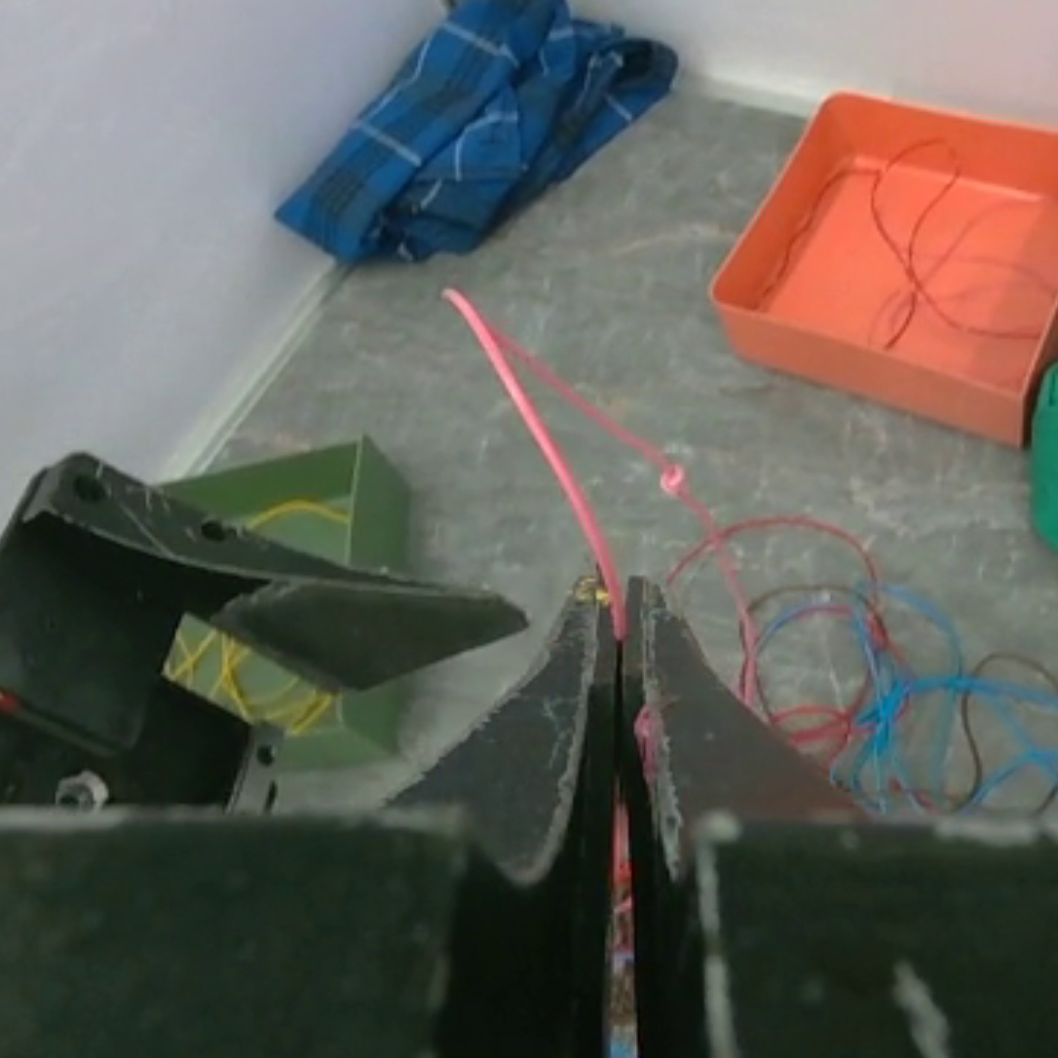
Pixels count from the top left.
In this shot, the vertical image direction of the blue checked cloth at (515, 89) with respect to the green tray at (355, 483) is up.
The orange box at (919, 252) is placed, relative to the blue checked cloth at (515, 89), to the right in this shot.
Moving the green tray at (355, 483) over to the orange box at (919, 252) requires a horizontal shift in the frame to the right.
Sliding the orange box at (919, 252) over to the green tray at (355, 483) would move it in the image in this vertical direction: down.
